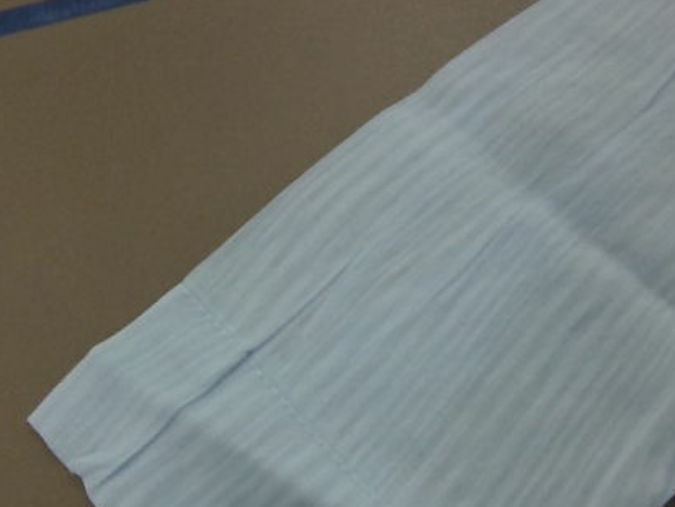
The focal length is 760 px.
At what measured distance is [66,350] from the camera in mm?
185

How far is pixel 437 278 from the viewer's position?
0.20m

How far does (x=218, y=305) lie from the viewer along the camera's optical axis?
0.629ft

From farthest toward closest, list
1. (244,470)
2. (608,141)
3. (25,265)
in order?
(608,141), (25,265), (244,470)

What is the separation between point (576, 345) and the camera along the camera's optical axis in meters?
0.19

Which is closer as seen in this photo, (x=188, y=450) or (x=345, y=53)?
(x=188, y=450)

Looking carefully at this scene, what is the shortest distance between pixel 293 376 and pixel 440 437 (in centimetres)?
3.8

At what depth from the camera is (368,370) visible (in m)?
0.18

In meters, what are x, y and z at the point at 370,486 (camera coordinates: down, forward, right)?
(0.054, 0.172, 0.008)

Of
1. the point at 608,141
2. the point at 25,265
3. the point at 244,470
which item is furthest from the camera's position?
the point at 608,141

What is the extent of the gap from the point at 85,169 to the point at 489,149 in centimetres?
11.3

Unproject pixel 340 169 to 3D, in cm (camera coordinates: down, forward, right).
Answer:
(-2.3, 21.3, 0.1)

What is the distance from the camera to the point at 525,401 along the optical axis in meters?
0.18

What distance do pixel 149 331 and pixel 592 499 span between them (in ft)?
0.37

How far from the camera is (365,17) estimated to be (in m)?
0.24

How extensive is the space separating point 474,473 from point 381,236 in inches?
2.59

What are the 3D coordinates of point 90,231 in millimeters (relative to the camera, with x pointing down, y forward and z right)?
(-6, 201, -65)

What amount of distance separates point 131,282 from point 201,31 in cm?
8.4

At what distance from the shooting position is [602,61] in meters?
0.24

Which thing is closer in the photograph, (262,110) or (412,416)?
(412,416)

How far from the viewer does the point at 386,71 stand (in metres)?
0.23

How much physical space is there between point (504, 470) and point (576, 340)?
3.9 centimetres

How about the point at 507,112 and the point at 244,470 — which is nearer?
the point at 244,470
